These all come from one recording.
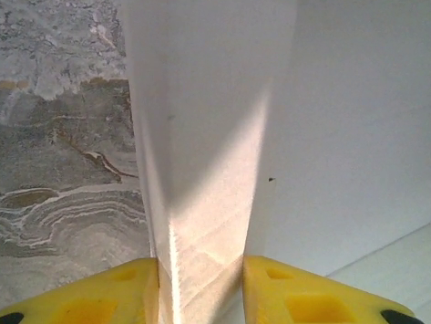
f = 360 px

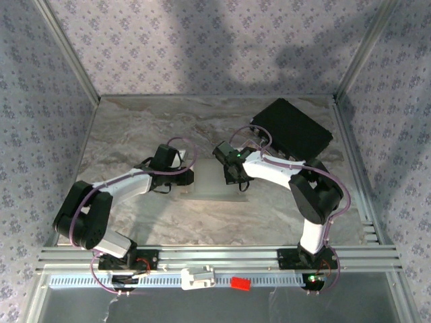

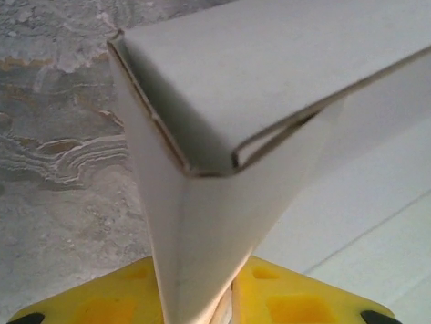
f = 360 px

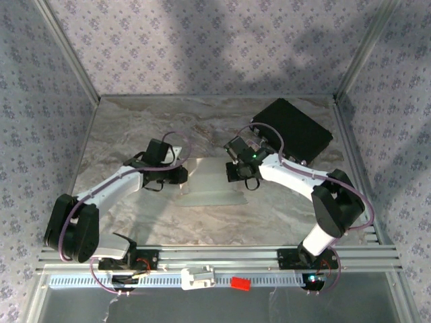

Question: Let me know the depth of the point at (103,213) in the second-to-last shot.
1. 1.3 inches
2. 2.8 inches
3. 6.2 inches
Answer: 3

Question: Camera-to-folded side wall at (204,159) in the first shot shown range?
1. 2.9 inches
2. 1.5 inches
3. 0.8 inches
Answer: 1

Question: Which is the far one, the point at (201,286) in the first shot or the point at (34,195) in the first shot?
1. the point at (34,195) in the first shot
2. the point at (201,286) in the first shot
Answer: 1

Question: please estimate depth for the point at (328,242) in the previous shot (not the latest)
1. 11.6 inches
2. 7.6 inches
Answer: 2

